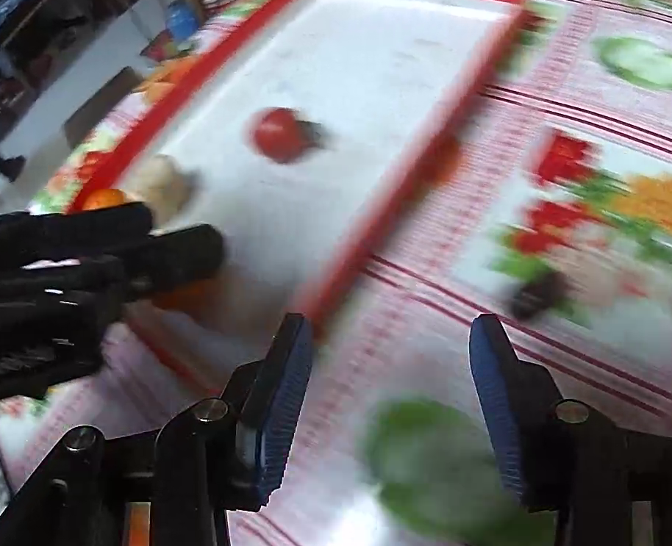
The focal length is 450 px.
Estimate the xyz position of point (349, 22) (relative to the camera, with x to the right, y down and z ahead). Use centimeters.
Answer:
(0.7, -18.9, 30.6)

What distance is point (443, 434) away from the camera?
161 millimetres

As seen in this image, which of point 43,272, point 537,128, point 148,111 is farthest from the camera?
point 148,111

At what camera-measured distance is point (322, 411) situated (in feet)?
0.598

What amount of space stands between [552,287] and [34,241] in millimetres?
213

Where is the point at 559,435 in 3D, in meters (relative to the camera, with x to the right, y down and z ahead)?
(0.040, 0.031, 0.072)

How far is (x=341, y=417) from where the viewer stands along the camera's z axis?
178mm

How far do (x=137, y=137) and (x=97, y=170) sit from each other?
0.123 feet

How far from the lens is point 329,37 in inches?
11.97

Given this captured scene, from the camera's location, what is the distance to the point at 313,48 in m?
0.304

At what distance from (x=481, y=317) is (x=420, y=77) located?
190mm

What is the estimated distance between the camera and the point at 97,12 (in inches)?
116.37

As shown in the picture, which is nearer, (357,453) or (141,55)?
(357,453)

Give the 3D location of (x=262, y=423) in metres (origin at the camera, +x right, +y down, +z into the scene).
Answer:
(-0.014, 0.029, 0.083)

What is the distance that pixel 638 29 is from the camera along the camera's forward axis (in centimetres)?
21.2

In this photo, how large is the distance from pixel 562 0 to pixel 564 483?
316mm

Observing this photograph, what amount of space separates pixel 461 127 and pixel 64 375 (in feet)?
0.698

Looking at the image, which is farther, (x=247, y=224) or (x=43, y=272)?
(x=247, y=224)

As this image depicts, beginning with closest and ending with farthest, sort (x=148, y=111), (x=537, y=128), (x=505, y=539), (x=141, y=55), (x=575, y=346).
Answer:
1. (x=505, y=539)
2. (x=575, y=346)
3. (x=537, y=128)
4. (x=148, y=111)
5. (x=141, y=55)

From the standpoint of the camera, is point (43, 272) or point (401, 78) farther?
point (401, 78)

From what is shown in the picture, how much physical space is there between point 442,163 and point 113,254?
0.161m

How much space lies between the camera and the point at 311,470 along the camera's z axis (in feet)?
0.564

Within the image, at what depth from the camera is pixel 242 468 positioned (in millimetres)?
76
